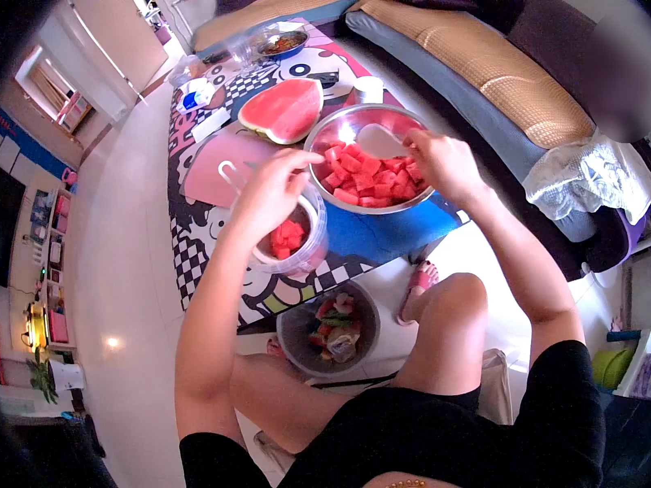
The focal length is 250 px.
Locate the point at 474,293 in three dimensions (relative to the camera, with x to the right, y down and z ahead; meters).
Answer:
(0.247, 0.082, 0.358)

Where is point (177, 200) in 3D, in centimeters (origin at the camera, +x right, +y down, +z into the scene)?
(-39.9, -11.8, 58.3)

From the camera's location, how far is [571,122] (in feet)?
1.668

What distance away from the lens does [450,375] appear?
15.05 inches

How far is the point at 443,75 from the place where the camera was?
2.583 feet

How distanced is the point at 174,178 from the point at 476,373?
0.900m

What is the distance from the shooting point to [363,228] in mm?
449

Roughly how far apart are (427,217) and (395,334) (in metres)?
0.489

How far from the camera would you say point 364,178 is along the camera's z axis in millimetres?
438

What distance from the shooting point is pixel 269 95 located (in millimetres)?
508

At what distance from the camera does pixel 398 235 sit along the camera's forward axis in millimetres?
451

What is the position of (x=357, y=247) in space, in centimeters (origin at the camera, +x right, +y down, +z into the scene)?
(5.9, 0.6, 45.8)

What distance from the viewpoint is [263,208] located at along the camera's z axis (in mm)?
269

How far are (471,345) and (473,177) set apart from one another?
0.296 m

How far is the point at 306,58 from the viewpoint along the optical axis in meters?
0.688

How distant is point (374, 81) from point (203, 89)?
571mm

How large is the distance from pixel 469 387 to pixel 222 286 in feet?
1.631

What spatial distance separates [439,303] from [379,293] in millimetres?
433
